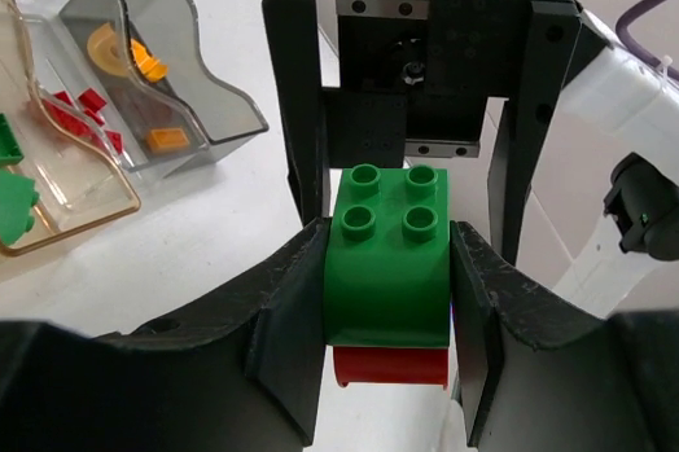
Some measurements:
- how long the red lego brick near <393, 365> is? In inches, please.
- 1.1 inches
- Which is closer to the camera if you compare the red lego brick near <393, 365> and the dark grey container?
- the red lego brick
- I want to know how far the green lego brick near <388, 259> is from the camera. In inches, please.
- 4.9 inches
